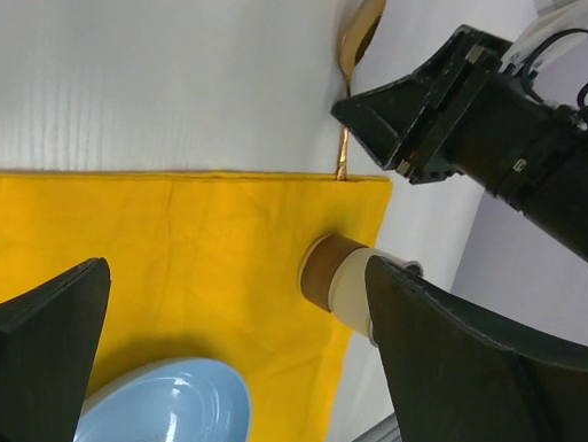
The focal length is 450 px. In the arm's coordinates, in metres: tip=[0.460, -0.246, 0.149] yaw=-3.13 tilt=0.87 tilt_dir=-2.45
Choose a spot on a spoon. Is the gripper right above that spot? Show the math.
Spoon: pixel (362, 33)
Going straight down, the gripper lands at: (78, 186)
Gap right in the image ≈ 0.228 m
Gap up in the image ≈ 0.074 m
Image right, in the arm's axes = (cos(yaw), sin(yaw)) = (cos(-3.13), sin(-3.13)) = (-1.000, -0.012)
Image up, in the arm's axes = (-sin(yaw), cos(yaw)) = (0.012, -1.000)
Move = gap right × image right + gap up × image up = 0.228 × (-1.000, -0.012) + 0.074 × (0.012, -1.000) = (-0.227, -0.077) m
Target = tip + move = (0.460, -0.246) + (-0.227, -0.077) = (0.233, -0.323) m
Length of the move = √((-0.227)² + (-0.077)²) = 0.240 m
Lined up (within 0.02 m)? 0.240 ≥ 0.02, so no
